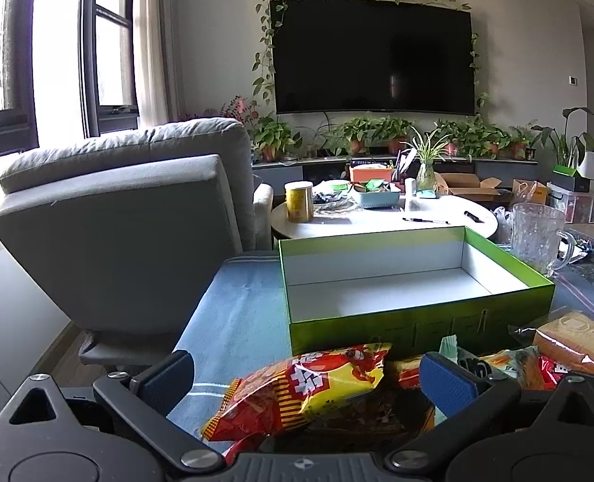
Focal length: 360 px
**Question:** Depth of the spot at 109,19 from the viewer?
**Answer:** About 1.707 meters from the camera.

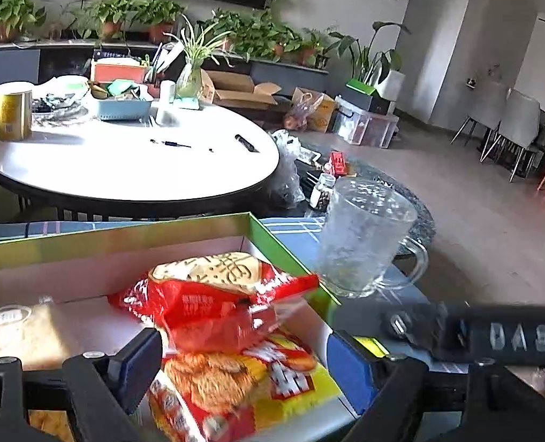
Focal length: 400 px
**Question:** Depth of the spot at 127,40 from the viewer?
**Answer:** About 2.041 meters from the camera.

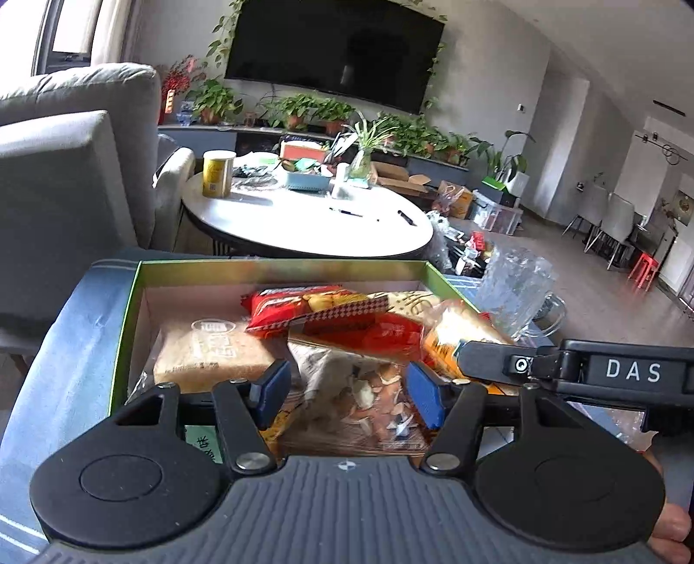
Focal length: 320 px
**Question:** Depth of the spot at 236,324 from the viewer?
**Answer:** About 0.233 meters from the camera.

